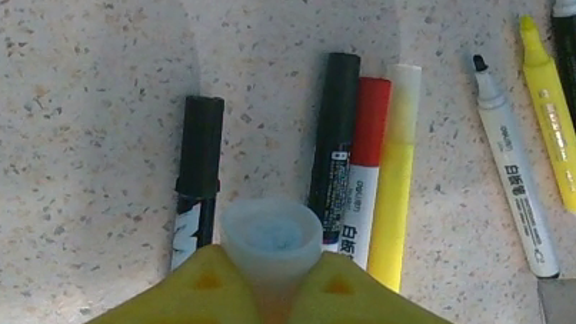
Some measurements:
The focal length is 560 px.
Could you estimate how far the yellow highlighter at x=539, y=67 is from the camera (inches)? Approximately 11.1 inches.
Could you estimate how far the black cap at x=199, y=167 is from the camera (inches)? Approximately 8.3 inches.
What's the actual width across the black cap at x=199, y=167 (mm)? Around 14 millimetres, I'd say.
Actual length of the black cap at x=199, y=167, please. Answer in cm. Maybe 3.8 centimetres.
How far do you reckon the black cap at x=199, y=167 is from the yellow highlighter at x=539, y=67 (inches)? Roughly 7.2 inches in a straight line.
